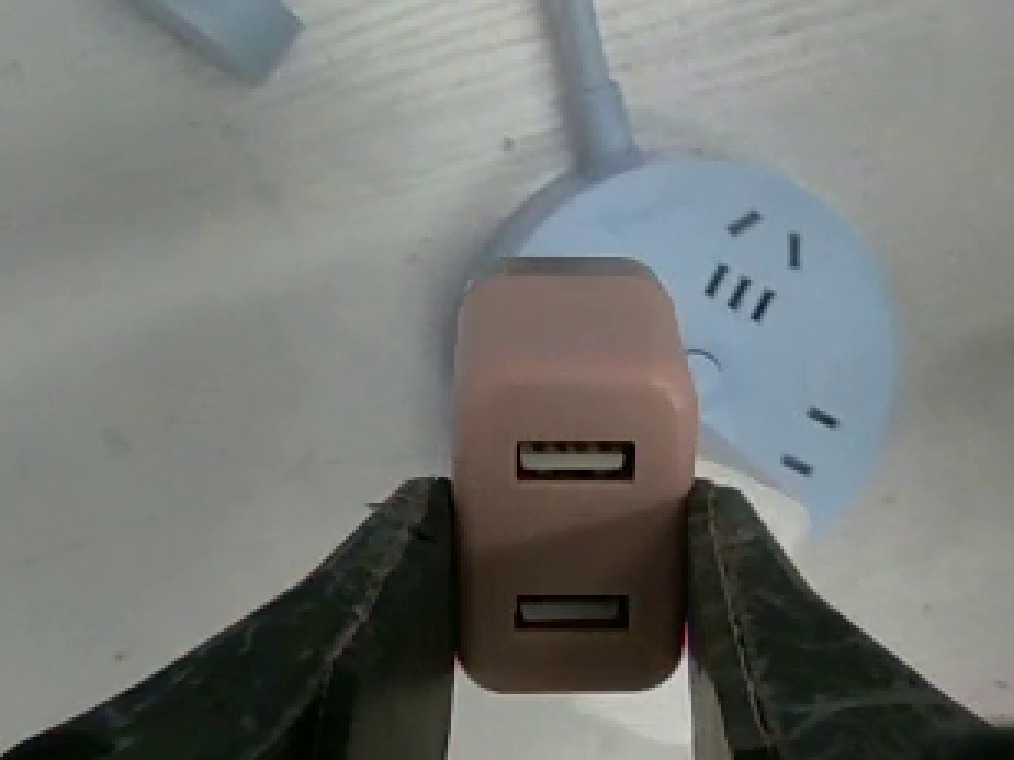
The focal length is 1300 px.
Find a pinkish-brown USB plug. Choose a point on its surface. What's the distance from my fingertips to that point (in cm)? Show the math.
Where the fingertips would meet: pixel (577, 516), depth ≈ 14.9 cm
Pinkish-brown USB plug: pixel (571, 393), depth ≈ 13.3 cm
Forward = object depth - fingertip depth = 13.3 - 14.9 = -1.6 cm
Right of the fingertips ≈ 0.0 cm
Down from the fingertips ≈ -1.4 cm
Distance = √(forward² + right² + down²) = √((-1.6)² + 0.0² + (-1.4)²) = 2.1 cm
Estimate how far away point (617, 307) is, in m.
0.147
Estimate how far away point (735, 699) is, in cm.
8.7
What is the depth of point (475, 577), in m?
0.112
